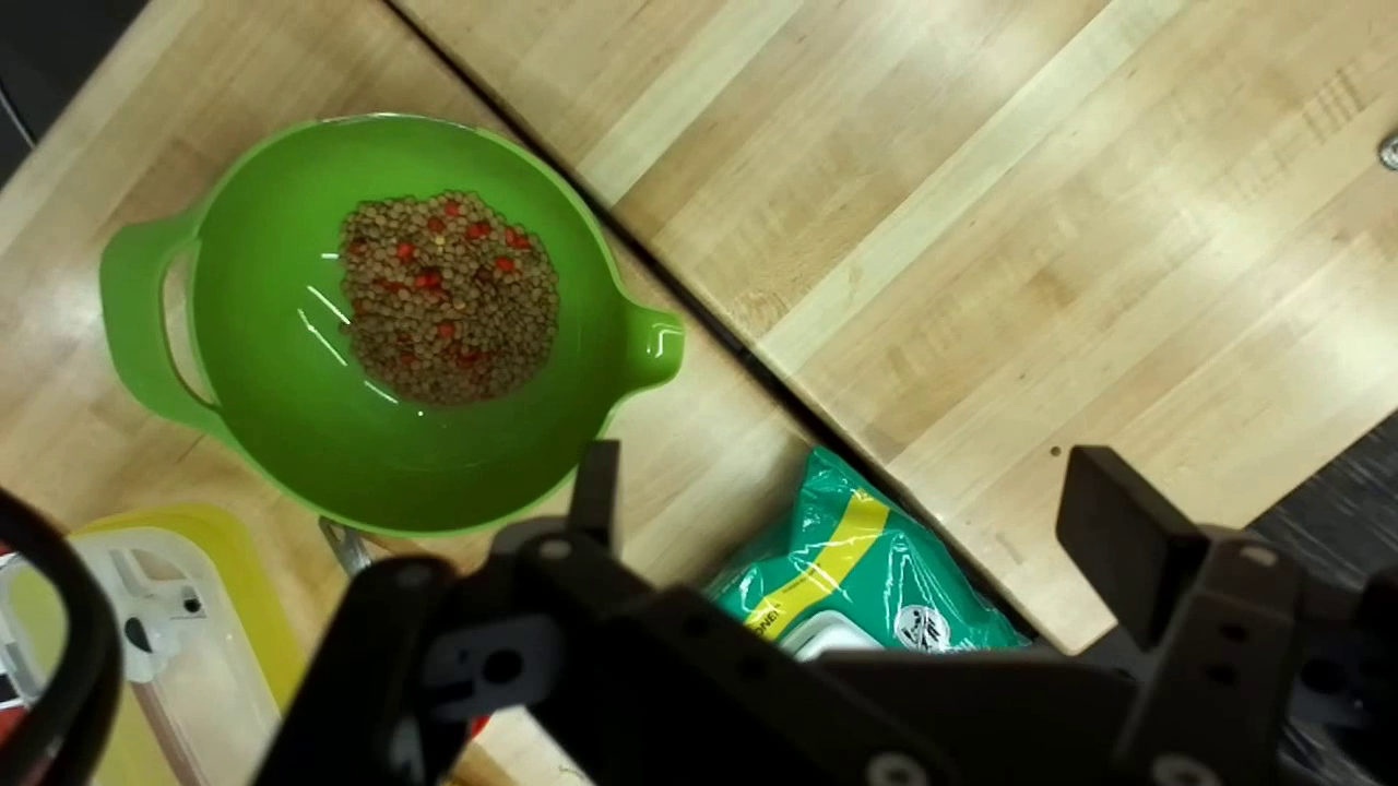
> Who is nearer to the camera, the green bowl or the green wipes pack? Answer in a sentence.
Of the green wipes pack and the green bowl, the one nearer the lens is the green bowl.
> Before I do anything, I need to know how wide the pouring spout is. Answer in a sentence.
The breadth of the pouring spout is about 25mm.
